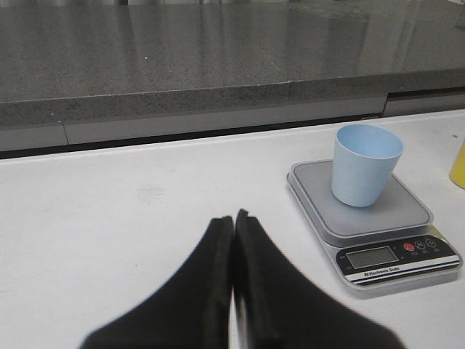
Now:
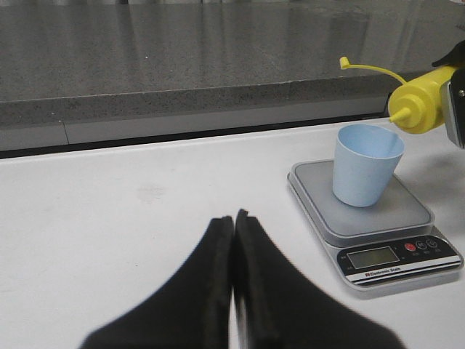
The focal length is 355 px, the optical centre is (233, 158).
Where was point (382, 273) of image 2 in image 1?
[381, 272]
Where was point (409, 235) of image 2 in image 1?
[408, 235]
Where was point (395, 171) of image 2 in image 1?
[394, 172]
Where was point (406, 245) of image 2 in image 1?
[405, 245]
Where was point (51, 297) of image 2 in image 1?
[51, 297]
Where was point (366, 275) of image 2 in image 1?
[365, 275]
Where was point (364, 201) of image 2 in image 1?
[363, 201]
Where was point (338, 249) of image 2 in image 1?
[337, 249]
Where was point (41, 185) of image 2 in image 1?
[41, 186]
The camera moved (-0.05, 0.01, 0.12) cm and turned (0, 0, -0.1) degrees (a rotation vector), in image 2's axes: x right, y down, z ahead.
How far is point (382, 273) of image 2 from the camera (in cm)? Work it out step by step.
Match in image 1: (381, 272)
Lens distortion: small
Corrected for the turn = (381, 272) rotated by (0, 0, 0.1) degrees = (381, 272)
Shift in x = 381 - 382 = -1 px, too small to triangulate
Depth: about 38.2 cm
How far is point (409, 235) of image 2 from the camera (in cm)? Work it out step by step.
Match in image 1: (408, 235)
Lens distortion: small
Corrected for the turn = (408, 235) rotated by (0, 0, 0.1) degrees = (408, 235)
Shift in x = 408 - 409 = -1 px, too small to triangulate
Depth: about 42.4 cm
